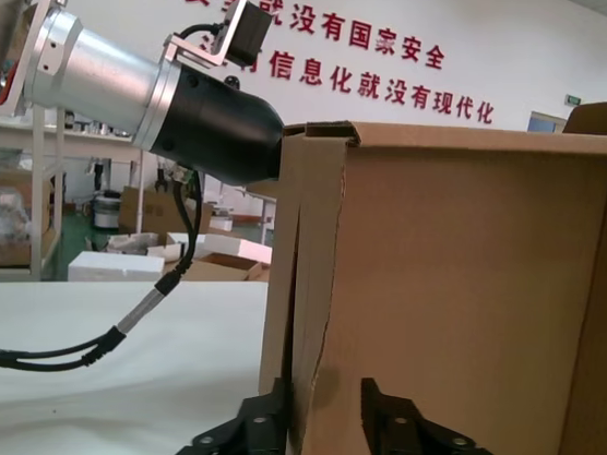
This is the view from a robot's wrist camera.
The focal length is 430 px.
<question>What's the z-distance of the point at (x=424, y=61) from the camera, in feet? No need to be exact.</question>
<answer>17</answer>
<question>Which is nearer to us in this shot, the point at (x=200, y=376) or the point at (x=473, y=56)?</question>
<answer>point at (x=200, y=376)</answer>
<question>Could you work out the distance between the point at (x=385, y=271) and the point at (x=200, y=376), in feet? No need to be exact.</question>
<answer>1</answer>
